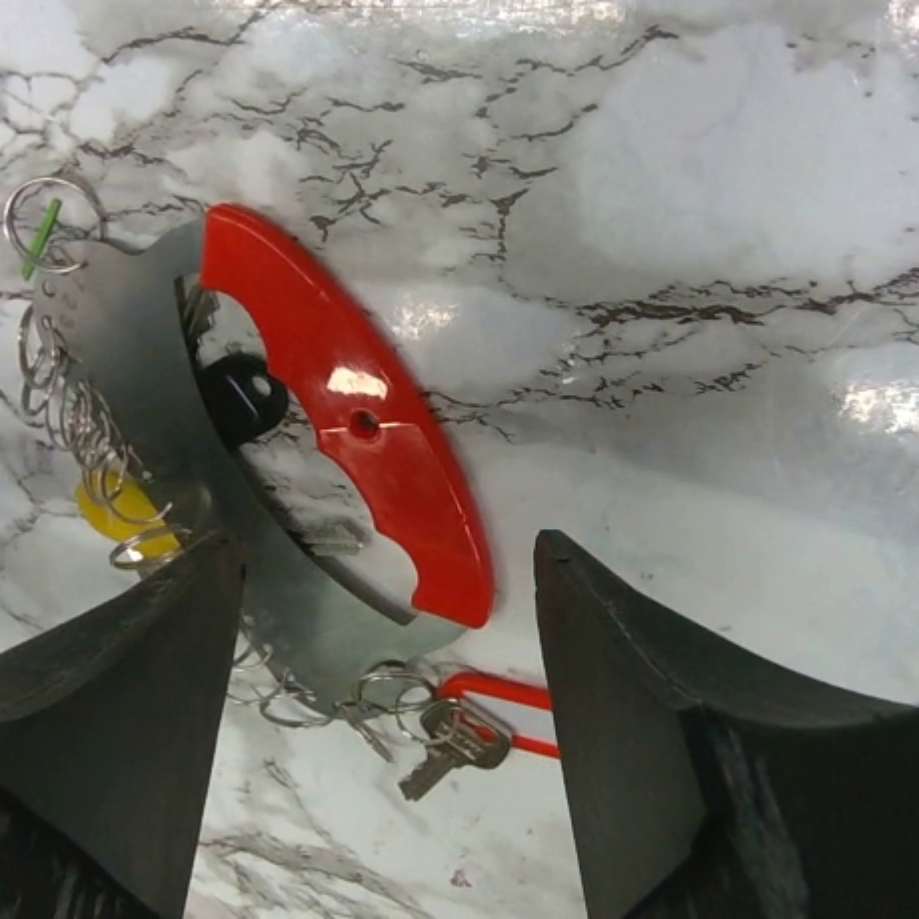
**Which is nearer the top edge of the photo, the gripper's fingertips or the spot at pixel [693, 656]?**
the gripper's fingertips

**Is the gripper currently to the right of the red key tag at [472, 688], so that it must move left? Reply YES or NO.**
NO

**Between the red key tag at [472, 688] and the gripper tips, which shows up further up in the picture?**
the gripper tips

